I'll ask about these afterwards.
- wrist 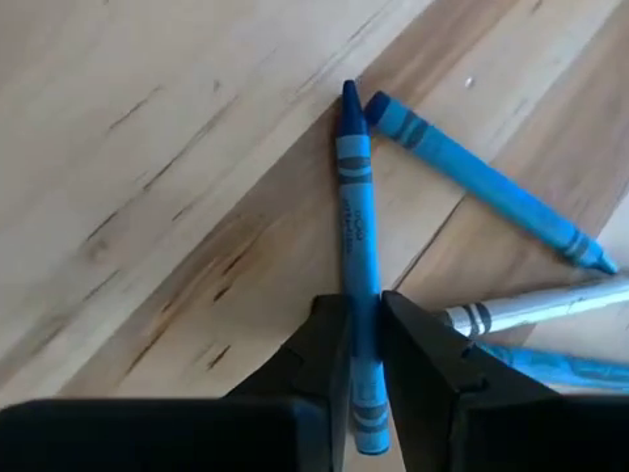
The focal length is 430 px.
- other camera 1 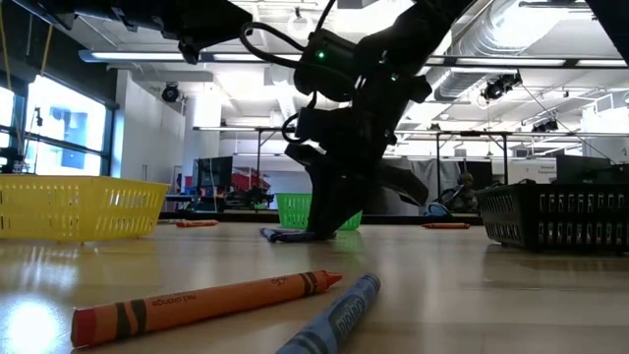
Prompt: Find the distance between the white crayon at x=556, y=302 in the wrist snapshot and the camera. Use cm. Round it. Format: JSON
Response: {"result_cm": 10}

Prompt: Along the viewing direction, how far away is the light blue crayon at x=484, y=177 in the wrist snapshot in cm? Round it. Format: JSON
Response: {"result_cm": 9}

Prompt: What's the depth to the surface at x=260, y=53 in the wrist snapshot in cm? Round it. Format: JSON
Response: {"result_cm": 8}

